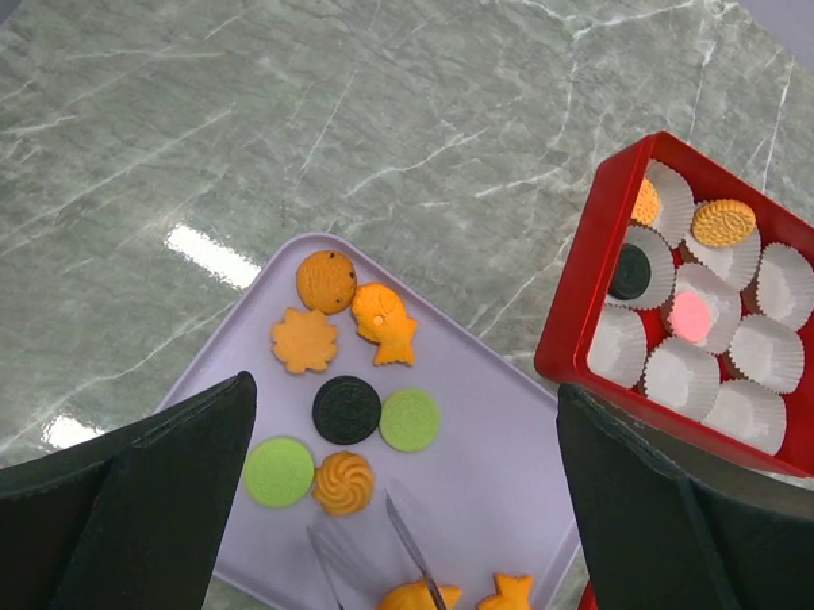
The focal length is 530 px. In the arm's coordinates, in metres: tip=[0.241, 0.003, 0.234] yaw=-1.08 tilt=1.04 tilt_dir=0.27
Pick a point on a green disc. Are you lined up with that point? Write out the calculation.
Green disc: at (279, 467)
Spot straight below the gripper: (304, 388)
Gap right in the image ≈ -0.014 m
Gap up in the image ≈ -0.050 m
Image right, in the arm's axes = (cos(yaw), sin(yaw)) = (cos(-1.08), sin(-1.08)) = (0.471, -0.882)
Image up, in the arm's axes = (-sin(yaw), cos(yaw)) = (0.882, 0.471)
Move = gap right × image right + gap up × image up = -0.014 × (0.471, -0.882) + (-0.050) × (0.882, 0.471) = (-0.051, -0.011) m
Target = tip + move = (0.241, 0.003) + (-0.051, -0.011) = (0.190, -0.008) m
Length of the move = √((-0.051)² + (-0.011)²) = 0.052 m
Lined up (within 0.02 m)? 0.052 ≥ 0.02, so no
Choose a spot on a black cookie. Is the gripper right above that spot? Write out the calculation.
Black cookie: at (348, 406)
Spot straight below the gripper: (304, 388)
Gap right in the image ≈ 0.028 m
Gap up in the image ≈ -0.011 m
Image right, in the arm's axes = (cos(yaw), sin(yaw)) = (cos(-1.08), sin(-1.08)) = (0.471, -0.882)
Image up, in the arm's axes = (-sin(yaw), cos(yaw)) = (0.882, 0.471)
Move = gap right × image right + gap up × image up = 0.028 × (0.471, -0.882) + (-0.011) × (0.882, 0.471) = (0.003, -0.030) m
Target = tip + move = (0.241, 0.003) + (0.003, -0.030) = (0.244, -0.027) m
Length of the move = √(0.003² + (-0.030)²) = 0.030 m
Lined up (within 0.02 m)? 0.030 ≥ 0.02, so no
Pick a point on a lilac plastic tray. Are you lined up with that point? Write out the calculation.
Lilac plastic tray: at (483, 497)
Spot straight below the gripper: (304, 388)
Gap right in the image ≈ 0.133 m
Gap up in the image ≈ -0.077 m
Image right, in the arm's axes = (cos(yaw), sin(yaw)) = (cos(-1.08), sin(-1.08)) = (0.471, -0.882)
Image up, in the arm's axes = (-sin(yaw), cos(yaw)) = (0.882, 0.471)
Move = gap right × image right + gap up × image up = 0.133 × (0.471, -0.882) + (-0.077) × (0.882, 0.471) = (-0.005, -0.154) m
Target = tip + move = (0.241, 0.003) + (-0.005, -0.154) = (0.236, -0.151) m
Length of the move = √((-0.005)² + (-0.154)²) = 0.154 m
Lined up (within 0.02 m)? 0.154 ≥ 0.02, so no
